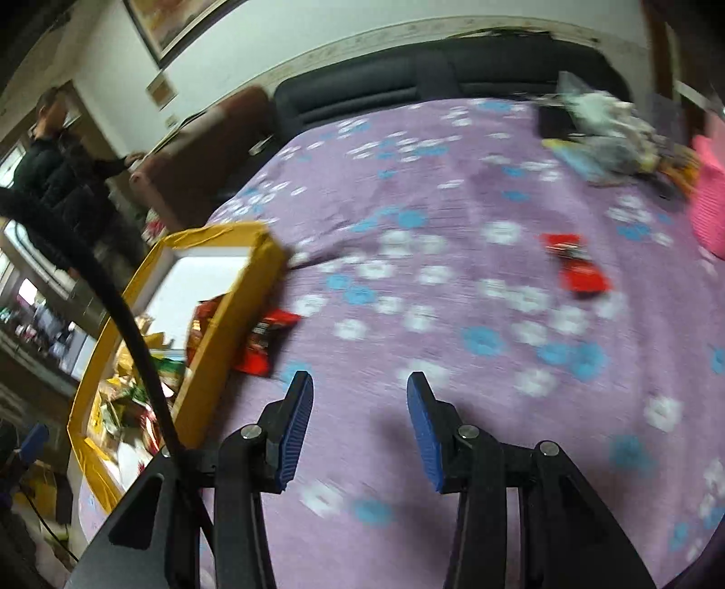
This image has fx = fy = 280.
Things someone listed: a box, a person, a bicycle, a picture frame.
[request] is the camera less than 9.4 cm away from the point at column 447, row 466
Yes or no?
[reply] Yes.
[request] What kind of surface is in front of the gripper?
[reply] A bed-like surface or table with a floral cover
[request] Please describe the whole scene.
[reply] A black two-fingered gripper reaches over a purple cover patterned with white and blue flowers. Two small red packets lie on the cover, and a yellow-edged box on the left holds more shiny packets. In the background there are dark seats, a cluttered pile of items and a person in dark clothes standing on the left.
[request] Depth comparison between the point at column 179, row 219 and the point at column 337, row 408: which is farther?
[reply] The point at column 179, row 219.
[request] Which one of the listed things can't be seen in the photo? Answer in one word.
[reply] Bicycle
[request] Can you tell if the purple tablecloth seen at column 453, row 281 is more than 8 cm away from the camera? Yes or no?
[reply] Yes.
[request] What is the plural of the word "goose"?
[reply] The plural of "goose" is "geese".
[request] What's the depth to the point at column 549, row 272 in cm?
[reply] Around 16.4 cm.
